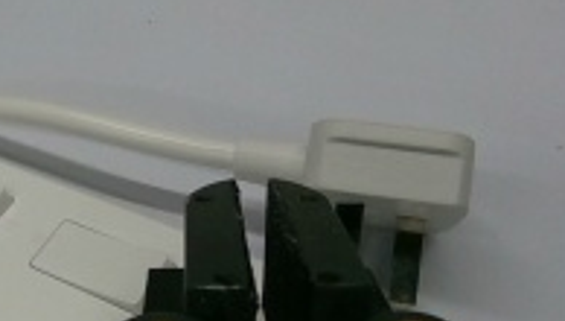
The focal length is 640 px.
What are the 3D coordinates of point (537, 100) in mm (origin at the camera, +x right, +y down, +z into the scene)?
(74, -17, 200)

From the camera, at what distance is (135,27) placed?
227 millimetres

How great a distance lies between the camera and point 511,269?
15.9cm

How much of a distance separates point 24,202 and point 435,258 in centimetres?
10.0

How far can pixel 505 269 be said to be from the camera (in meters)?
0.159

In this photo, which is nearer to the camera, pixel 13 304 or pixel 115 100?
pixel 13 304

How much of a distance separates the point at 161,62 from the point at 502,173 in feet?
0.367

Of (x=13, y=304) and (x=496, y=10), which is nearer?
(x=13, y=304)

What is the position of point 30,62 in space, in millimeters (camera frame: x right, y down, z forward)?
(-89, -34, 215)

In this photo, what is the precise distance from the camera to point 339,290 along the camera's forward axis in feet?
0.250

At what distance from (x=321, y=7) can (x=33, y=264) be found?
14.7 cm

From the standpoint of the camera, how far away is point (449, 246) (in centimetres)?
16.4

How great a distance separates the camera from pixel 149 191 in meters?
0.175

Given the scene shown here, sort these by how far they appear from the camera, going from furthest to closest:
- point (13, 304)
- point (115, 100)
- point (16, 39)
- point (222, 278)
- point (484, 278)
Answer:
point (16, 39)
point (115, 100)
point (484, 278)
point (13, 304)
point (222, 278)

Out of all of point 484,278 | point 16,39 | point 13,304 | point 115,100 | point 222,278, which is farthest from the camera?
point 16,39

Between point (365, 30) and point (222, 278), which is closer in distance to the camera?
point (222, 278)

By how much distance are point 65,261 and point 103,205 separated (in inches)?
0.64

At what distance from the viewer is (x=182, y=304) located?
8.2 centimetres

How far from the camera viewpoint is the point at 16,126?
19.2 centimetres

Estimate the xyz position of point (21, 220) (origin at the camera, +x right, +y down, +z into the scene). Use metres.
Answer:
(-0.059, 0.013, 0.136)

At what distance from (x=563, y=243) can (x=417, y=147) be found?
0.054 meters

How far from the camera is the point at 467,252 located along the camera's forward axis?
16.3 cm

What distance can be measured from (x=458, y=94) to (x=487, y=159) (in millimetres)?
27
